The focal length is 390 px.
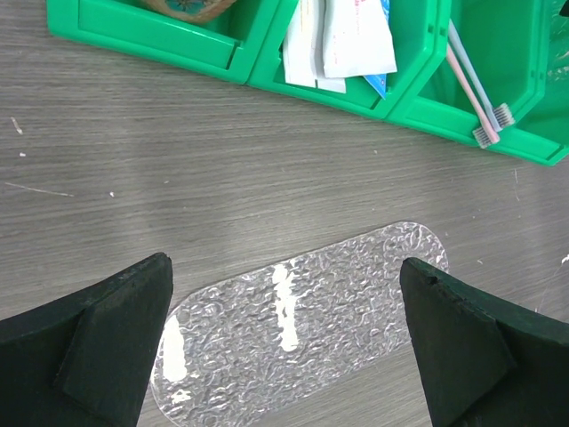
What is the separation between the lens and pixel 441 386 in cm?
10.7

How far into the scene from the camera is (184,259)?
11.10 inches

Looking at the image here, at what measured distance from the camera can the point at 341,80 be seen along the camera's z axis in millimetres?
272

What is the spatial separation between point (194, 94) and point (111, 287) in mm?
207

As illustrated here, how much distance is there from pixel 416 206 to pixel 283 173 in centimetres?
14.8

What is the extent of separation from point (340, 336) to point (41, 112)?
284 mm

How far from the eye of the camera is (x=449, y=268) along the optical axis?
397 mm

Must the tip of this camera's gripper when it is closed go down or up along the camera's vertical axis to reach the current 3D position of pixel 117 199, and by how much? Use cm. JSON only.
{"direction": "up", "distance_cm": 2.8}

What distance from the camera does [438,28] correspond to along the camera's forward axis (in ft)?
0.900

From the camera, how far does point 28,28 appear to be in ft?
0.782

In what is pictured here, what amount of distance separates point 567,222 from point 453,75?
11.04 inches

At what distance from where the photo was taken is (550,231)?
1.552 feet

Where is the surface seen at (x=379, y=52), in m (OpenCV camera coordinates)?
(0.065, -0.110, 0.261)

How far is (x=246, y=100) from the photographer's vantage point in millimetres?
299

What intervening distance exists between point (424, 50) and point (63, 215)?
0.270 m

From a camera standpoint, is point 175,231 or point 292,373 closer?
point 175,231

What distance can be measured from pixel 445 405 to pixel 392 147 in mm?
288

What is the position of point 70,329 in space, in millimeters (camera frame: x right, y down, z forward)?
(-45, 25, 81)

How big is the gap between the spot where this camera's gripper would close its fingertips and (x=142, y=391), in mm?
65

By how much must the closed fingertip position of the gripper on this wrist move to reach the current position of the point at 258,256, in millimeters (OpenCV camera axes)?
(-21, 16, 157)

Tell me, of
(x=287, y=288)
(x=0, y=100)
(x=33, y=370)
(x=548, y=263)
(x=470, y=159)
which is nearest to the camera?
(x=33, y=370)

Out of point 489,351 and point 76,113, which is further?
point 76,113

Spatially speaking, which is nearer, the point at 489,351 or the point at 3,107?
the point at 489,351

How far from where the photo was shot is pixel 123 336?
0.347 ft

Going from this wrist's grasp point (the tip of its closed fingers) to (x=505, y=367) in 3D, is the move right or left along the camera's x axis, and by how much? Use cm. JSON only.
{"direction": "right", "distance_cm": 4.4}

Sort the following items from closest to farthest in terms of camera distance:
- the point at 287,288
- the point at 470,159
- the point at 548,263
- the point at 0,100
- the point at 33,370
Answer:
the point at 33,370 → the point at 0,100 → the point at 287,288 → the point at 470,159 → the point at 548,263

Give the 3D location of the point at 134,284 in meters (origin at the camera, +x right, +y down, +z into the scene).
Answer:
(-0.044, 0.021, 0.114)
